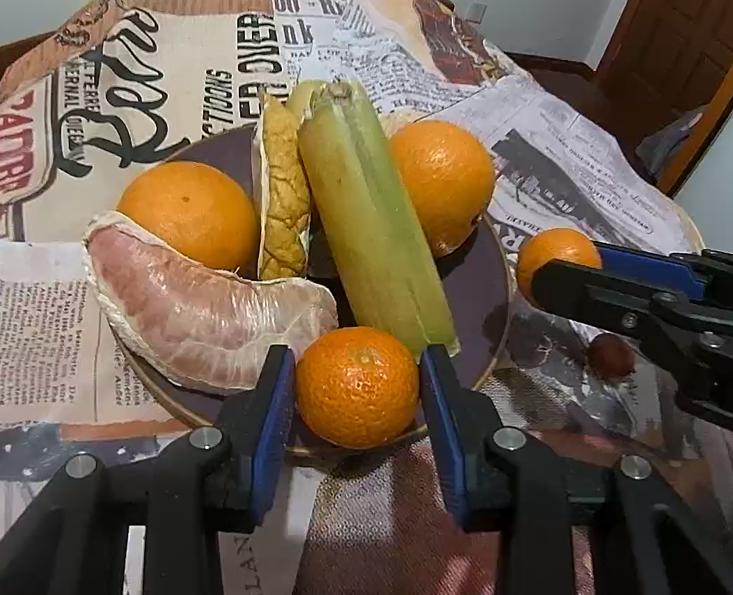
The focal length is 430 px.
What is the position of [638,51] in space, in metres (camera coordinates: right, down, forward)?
(1.371, -1.172, 1.541)

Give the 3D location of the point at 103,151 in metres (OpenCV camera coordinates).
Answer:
(-0.165, -0.087, 0.219)

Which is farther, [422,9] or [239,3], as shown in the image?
[422,9]

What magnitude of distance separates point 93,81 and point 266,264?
0.882ft

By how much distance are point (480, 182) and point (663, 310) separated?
108mm

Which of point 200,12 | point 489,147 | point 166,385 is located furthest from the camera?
point 200,12

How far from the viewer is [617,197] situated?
1.033 feet

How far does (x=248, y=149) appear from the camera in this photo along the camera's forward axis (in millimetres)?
229

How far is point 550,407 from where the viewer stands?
18.0cm

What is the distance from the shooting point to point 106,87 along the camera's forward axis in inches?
10.85

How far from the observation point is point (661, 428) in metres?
0.17

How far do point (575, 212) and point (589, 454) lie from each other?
0.573 ft

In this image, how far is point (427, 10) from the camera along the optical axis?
1.594 ft

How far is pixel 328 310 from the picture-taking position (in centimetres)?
16.4

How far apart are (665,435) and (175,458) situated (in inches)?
8.52

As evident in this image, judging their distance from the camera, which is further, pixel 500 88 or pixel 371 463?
pixel 500 88

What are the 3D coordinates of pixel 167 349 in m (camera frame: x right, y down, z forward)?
(-0.067, 0.019, 0.134)

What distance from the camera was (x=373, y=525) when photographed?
0.458ft

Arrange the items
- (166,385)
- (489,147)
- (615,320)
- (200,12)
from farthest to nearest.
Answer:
(200,12) → (489,147) → (166,385) → (615,320)

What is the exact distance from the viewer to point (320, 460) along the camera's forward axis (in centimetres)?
15.4

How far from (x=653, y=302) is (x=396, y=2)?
0.54m

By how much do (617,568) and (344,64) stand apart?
0.41 meters

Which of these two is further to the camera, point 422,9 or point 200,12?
point 422,9
